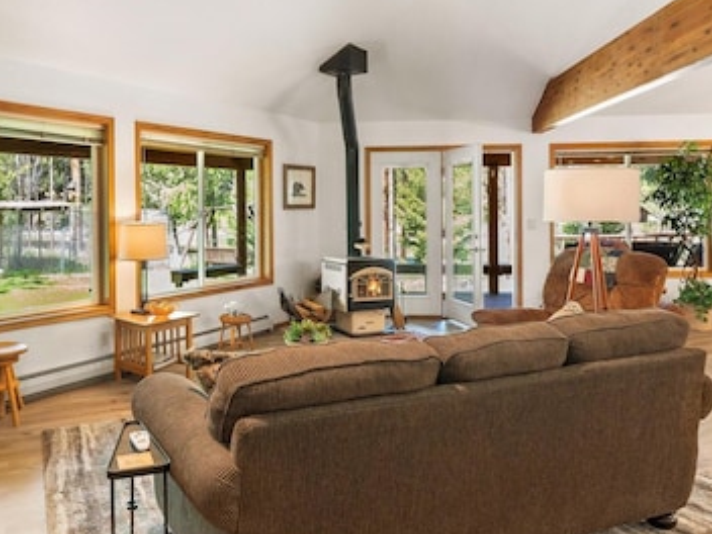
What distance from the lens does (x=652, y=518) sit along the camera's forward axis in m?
2.74

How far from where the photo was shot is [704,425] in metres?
4.01

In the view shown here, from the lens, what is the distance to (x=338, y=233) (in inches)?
277

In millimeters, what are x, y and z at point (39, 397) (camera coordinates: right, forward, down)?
(-2281, 4022, 934)

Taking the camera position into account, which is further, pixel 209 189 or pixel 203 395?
pixel 209 189

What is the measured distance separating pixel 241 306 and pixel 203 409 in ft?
13.2

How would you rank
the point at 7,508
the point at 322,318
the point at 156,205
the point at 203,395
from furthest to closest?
the point at 322,318 → the point at 156,205 → the point at 7,508 → the point at 203,395

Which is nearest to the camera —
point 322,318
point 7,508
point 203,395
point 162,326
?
point 203,395

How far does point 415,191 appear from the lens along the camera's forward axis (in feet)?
23.4

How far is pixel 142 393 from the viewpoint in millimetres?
2223

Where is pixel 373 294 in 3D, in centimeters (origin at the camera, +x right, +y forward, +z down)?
(14, 611, 26)

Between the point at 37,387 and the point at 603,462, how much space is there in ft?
11.9

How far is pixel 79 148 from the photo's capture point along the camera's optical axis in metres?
4.38

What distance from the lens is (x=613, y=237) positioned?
7.27 metres

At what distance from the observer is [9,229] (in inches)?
157

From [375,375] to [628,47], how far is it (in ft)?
14.6

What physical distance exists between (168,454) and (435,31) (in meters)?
4.91

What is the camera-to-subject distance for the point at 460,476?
2072 mm

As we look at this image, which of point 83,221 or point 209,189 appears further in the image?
point 209,189

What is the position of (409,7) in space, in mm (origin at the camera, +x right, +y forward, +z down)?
(473, 5202, -2382)

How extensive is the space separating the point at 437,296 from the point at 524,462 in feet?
16.4

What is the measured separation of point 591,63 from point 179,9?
3.89 m

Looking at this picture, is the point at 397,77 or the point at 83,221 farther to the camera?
the point at 397,77
